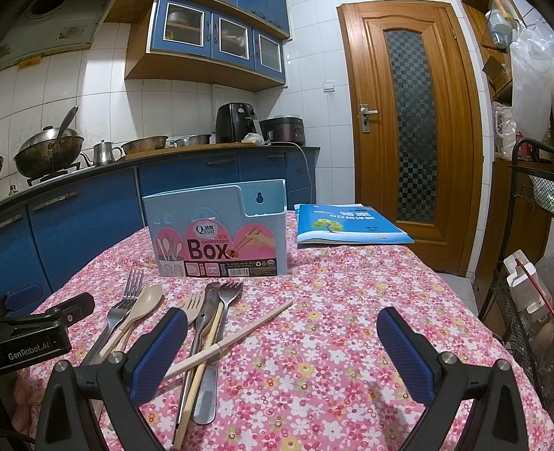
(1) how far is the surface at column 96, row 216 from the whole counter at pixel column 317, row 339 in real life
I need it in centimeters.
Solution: Roughly 68cm in a straight line.
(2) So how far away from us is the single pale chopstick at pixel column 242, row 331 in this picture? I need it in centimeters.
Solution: The single pale chopstick at pixel column 242, row 331 sits about 17cm away.
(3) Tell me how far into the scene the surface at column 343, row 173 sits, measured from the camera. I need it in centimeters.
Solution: Somewhere near 152cm.
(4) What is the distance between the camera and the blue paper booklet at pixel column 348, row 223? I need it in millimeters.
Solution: 433mm.
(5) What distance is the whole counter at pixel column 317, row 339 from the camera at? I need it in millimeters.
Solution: The depth is 166mm.
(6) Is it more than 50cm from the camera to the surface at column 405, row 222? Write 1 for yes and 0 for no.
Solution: 1
